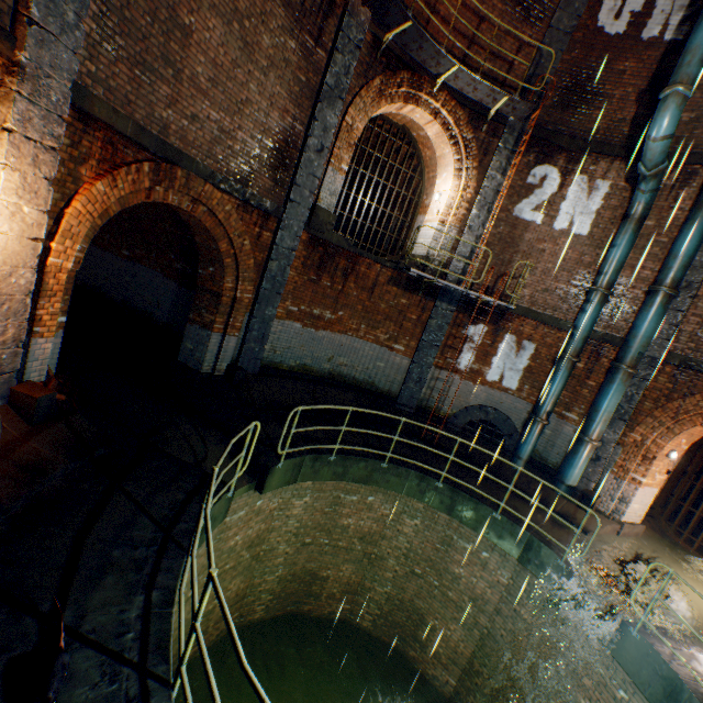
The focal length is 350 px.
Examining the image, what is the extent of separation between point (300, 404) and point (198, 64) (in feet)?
25.1

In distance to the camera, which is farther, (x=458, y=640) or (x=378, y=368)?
(x=378, y=368)

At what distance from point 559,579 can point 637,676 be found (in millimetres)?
1646

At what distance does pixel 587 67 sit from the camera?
9.86m

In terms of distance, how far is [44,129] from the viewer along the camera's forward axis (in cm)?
423

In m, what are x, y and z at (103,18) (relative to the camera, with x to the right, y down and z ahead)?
(-3.26, -4.39, 4.63)

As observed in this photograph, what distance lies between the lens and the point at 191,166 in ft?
21.9

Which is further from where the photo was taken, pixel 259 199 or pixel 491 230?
pixel 491 230

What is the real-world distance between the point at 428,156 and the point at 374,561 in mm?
13271

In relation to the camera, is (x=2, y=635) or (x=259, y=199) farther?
(x=259, y=199)

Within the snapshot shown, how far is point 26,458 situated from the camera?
4652mm

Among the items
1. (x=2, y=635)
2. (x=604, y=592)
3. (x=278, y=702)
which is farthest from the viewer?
(x=278, y=702)

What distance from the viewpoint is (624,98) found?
32.1 ft

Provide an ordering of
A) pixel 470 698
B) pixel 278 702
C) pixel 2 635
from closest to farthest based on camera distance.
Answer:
pixel 2 635, pixel 470 698, pixel 278 702

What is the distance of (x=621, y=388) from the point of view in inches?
368

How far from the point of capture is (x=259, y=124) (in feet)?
25.1

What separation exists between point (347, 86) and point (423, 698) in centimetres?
1569

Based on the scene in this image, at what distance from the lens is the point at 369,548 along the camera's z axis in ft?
31.1

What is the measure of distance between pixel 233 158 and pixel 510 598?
11.6 meters

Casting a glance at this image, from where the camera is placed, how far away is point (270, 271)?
9.05 metres

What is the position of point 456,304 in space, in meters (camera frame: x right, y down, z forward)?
(3.35, -1.49, 11.21)

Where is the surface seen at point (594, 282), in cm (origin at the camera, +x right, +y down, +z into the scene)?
(686, -193, 991)

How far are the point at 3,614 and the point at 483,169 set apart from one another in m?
13.0
